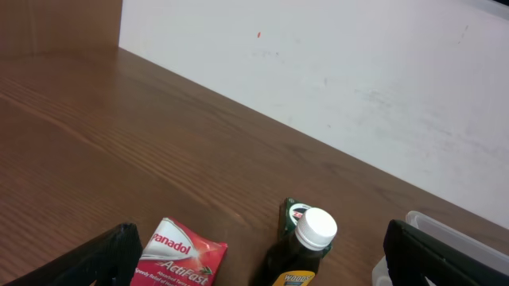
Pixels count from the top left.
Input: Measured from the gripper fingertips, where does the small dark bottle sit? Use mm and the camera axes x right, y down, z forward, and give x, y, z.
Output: 28, 71, 122
